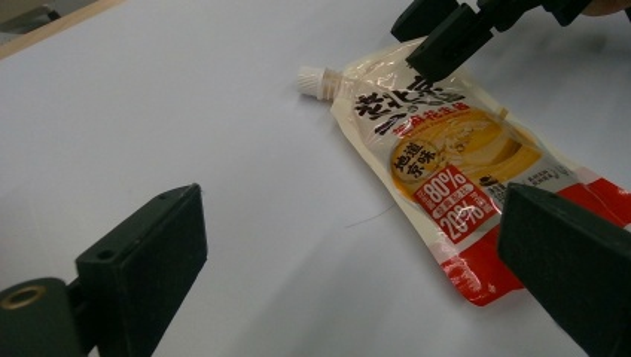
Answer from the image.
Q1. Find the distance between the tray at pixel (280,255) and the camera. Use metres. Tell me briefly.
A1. This photo doesn't show any tray.

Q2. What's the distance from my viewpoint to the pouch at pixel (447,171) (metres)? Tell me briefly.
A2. 0.148 m from the camera.

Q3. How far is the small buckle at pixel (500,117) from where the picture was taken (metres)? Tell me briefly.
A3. I can't spot any small buckle.

